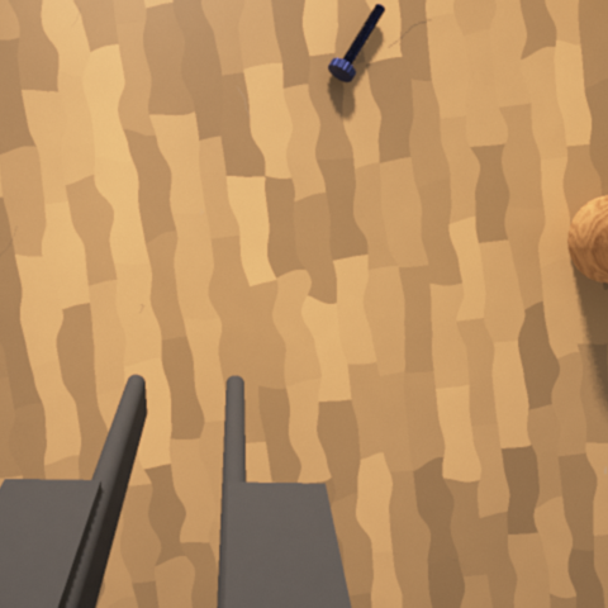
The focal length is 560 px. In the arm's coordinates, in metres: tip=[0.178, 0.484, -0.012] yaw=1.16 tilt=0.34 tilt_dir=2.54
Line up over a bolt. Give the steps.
Bolt: at (345, 65)
Where the gripper would land: (191, 341)
Error right in the picture ≈ 0.051 m
Error up in the picture ≈ 0.094 m
Picture right, in the arm's axes = (cos(yaw), sin(yaw)) = (cos(1.16), sin(1.16)) = (0.399, 0.917)
Picture up, in the arm's axes = (-sin(yaw), cos(yaw)) = (-0.917, 0.399)
Move = error right × picture right + error up × picture up = 0.051 × (0.399, 0.917) + 0.094 × (-0.917, 0.399) = (-0.066, 0.084) m
New position = tip + move = (0.178, 0.484) + (-0.066, 0.084) = (0.112, 0.568) m
Distance to move = √((-0.066)² + 0.084²) = 0.107 m
Lined up before moving (within 0.02 m)? 0.107 ≥ 0.02, so no
